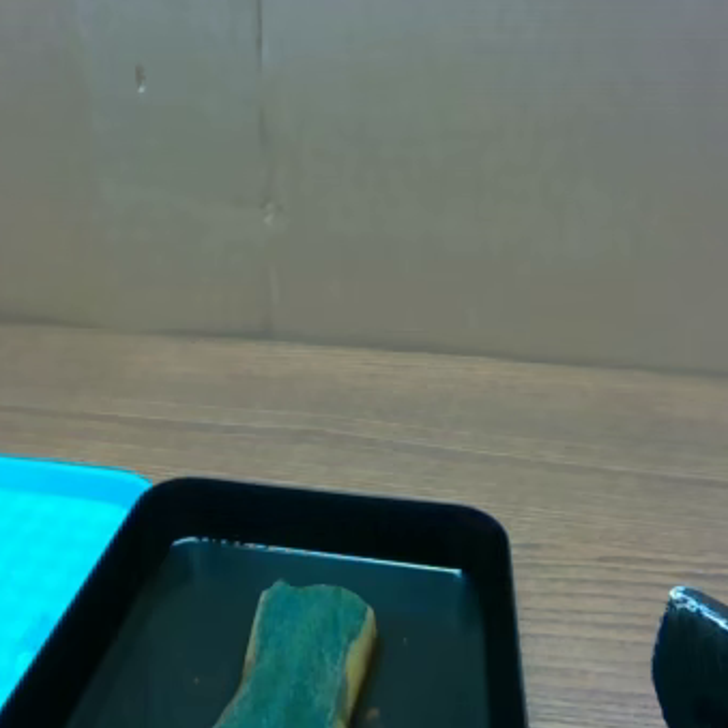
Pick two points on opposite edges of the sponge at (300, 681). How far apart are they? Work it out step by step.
Physical span ≈ 4.6 cm
Opposite edges: (245, 666), (355, 697)
Span in pixels = √((355 - 245)² + (697 - 666)²) = 114 px
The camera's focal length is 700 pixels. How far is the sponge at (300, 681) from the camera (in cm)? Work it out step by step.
Depth = focal length × physical span / span in pixels = 700 × 4.6 / 114 = 28.2 cm
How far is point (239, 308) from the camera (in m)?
0.649
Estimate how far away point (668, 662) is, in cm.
9.2
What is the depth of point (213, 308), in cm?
65.3
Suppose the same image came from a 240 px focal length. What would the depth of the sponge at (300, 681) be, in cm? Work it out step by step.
Depth = focal length × physical span / span in pixels = 240 × 4.6 / 114 = 9.7 cm
